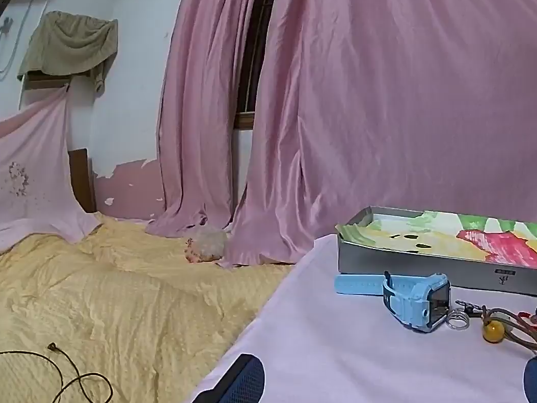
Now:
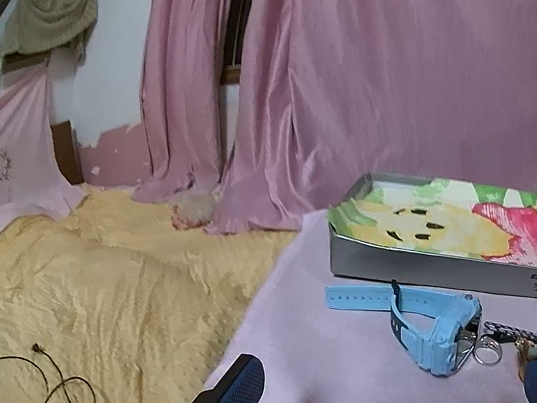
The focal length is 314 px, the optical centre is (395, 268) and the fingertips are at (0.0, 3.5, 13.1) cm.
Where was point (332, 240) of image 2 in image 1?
[340, 245]
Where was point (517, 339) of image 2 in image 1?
[483, 312]
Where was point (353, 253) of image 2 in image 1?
[357, 256]
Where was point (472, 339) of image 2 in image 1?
[445, 310]
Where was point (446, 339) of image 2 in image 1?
[420, 296]
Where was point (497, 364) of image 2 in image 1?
[466, 329]
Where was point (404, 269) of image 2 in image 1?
[396, 268]
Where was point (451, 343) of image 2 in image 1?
[425, 300]
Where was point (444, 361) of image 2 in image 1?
[420, 315]
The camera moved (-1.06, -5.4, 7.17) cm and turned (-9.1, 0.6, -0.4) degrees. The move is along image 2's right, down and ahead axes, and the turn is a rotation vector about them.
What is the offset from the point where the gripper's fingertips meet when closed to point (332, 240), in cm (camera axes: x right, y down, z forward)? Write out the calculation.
Match in image 1: (340, 245)
Lens distortion: small
Corrected for the turn = (340, 245) rotated by (9.1, -0.6, 0.4) degrees = (336, 193)
Parallax in y = 193 - 240 = -47 px
Pixels from centre = 193 - 268 = -75 px
Depth = (focal length * move down - pixels from centre * move ahead) / parallax = (314 * (-5.4) - (-75) * 7.17) / (-47) = (-1695.6 - (-537.75)) / (-47) = -1157.85 / (-47) = 24.6 cm
Right of the camera = (x - centre x) * depth / focal length = (332 - 395) * 24.6 / 314 = -4.9 cm
Down from the camera = (y - centre y) * depth / focal length = (240 - 268) * 24.6 / 314 = -2.2 cm
Offset = (right, down, depth) - fingertips = (-4.9, -2.2, 24.6) - (0.0, 3.5, 13.1) = (-4.9, -5.7, 11.5) cm
Between the fingers? no
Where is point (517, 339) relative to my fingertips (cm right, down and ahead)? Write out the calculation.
Match in image 1: (483, 312)
Lens distortion: small
Corrected for the turn = (483, 312) rotated by (9.1, -0.6, 0.4) degrees = (478, 262)
Parallax in y = 262 - 339 = -77 px
Pixels from centre = 262 - 268 = -6 px
Depth = (focal length * move down - pixels from centre * move ahead) / parallax = (314 * (-5.4) - (-6) * 7.17) / (-77) = (-1695.6 - (-43.02)) / (-77) = -1652.58 / (-77) = 21.5 cm
Right of the camera ≈ 9.1 cm
Down from the camera ≈ 5.2 cm
Offset = (right, down, depth) - fingertips = (9.1, 5.2, 21.5) - (0.0, 3.5, 13.1) = (9.1, 1.7, 8.4) cm
Between the fingers? no
